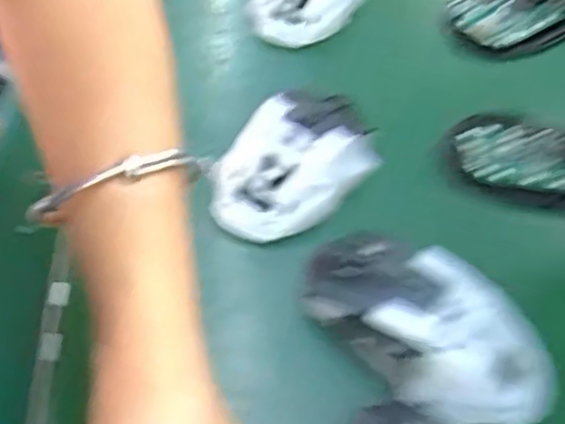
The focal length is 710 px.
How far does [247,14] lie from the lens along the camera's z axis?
0.514 metres

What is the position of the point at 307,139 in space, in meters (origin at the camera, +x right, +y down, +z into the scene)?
(0.013, -0.041, 0.395)

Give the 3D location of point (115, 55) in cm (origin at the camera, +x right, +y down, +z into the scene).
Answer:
(-5.9, -5.5, 24.0)

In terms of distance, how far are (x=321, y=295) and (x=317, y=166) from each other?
7.3cm

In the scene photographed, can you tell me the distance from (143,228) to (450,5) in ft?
1.341

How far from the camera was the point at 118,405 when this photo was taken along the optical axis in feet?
0.695

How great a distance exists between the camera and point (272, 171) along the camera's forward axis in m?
0.386

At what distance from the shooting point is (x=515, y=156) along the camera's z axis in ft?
1.459

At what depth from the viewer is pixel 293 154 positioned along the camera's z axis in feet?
1.291

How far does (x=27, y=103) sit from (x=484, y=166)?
279 mm

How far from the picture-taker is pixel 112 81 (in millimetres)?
243

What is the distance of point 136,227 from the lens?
226 mm

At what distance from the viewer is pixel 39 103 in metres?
0.259

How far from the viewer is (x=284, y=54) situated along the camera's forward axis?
49.7cm

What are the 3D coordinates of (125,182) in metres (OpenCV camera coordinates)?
(-0.053, -0.010, 0.232)
